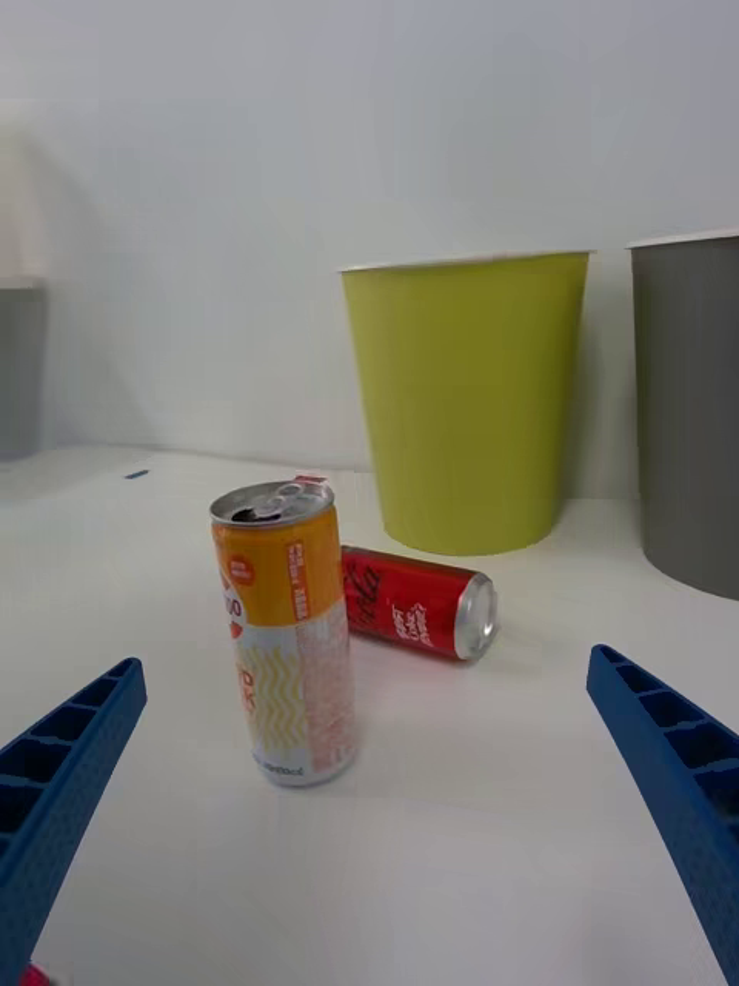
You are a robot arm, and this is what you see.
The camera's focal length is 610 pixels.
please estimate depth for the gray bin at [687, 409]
380 mm

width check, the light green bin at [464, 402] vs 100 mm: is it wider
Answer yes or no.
yes

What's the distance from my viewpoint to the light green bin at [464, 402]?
444 mm

